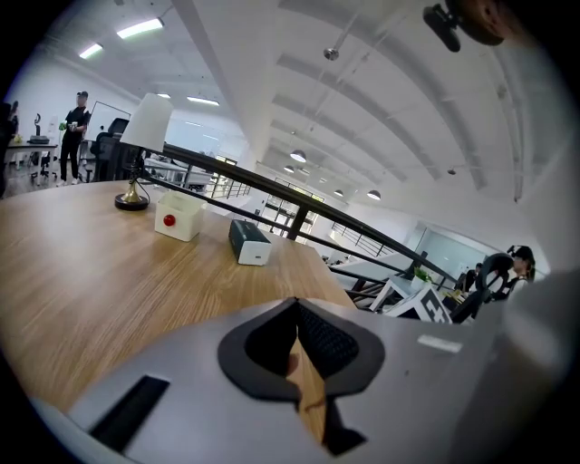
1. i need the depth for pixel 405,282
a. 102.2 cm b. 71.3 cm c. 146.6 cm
a
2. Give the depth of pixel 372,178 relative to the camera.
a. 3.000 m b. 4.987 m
b
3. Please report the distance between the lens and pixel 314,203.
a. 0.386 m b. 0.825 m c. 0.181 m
b
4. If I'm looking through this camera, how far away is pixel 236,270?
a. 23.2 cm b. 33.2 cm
b
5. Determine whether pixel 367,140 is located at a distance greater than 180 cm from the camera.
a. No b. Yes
b
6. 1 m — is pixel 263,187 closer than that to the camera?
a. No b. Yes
b
